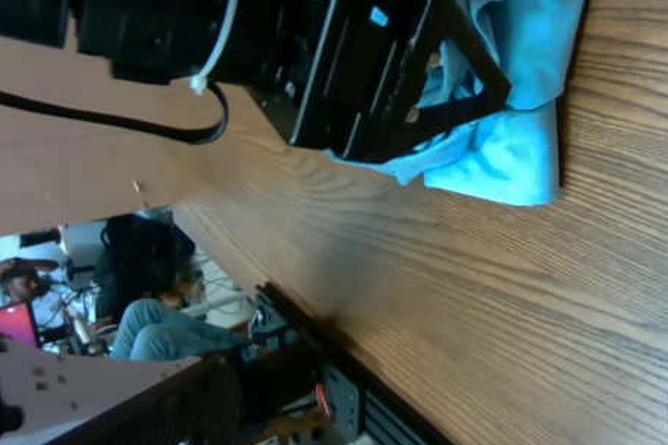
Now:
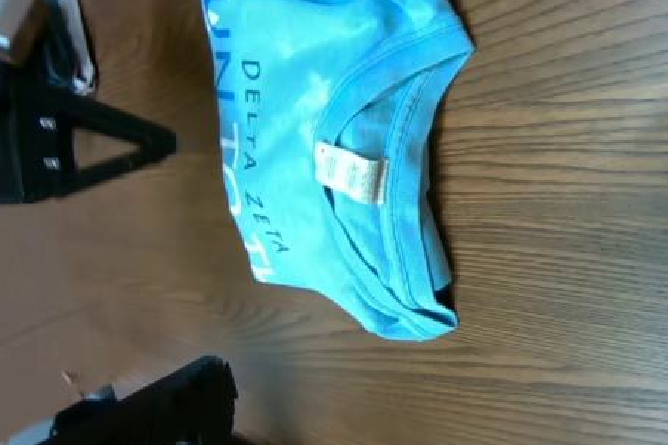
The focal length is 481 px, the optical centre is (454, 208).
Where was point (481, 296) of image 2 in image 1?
[582, 228]
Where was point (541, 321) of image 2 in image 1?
[639, 272]
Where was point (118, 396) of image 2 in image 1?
[175, 220]
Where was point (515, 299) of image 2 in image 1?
[618, 241]
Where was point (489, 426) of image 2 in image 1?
[538, 355]
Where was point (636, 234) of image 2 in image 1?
out of view
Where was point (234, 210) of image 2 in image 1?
hidden
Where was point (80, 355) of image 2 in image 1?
[150, 171]
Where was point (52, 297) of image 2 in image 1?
[138, 110]
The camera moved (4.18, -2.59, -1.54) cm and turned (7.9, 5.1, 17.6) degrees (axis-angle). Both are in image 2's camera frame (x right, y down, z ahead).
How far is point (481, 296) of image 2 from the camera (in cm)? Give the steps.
Match in image 1: (582, 228)
Lens distortion: small
Without the rotation = (582, 228) rotated by (-7.9, -5.1, -17.6) degrees = (549, 260)
Disparity in x = 549 - 481 = 68 px
Pixels from centre = 549 - 454 = 95 px
Depth = (focal length * move right - pixels from centre * move ahead) / disparity = (481 * 4.18 - 95 * (-1.54)) / 68 = (2010.58 - (-146.3)) / 68 = 2156.88 / 68 = 31.7 cm
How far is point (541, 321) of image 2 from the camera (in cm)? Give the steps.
Match in image 1: (639, 272)
Lens distortion: small
Without the rotation = (639, 272) rotated by (-7.9, -5.1, -17.6) degrees = (615, 284)
Disparity in x = 615 - 541 = 74 px
Pixels from centre = 615 - 454 = 161 px
Depth = (focal length * move right - pixels from centre * move ahead) / disparity = (481 * 4.18 - 161 * (-1.54)) / 74 = (2010.58 - (-247.94)) / 74 = 2258.52 / 74 = 30.5 cm
